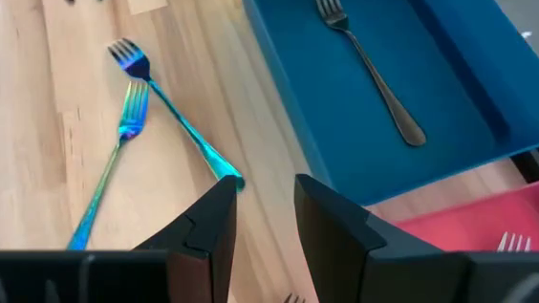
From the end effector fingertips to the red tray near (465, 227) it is 23.3 centimeters.
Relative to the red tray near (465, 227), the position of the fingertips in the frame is higher.
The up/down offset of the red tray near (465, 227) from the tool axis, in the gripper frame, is 10.6 centimeters down.
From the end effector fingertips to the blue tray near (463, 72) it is 27.9 centimeters.
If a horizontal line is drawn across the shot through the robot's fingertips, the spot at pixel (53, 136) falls above it.
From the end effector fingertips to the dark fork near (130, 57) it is 24.3 centimeters.
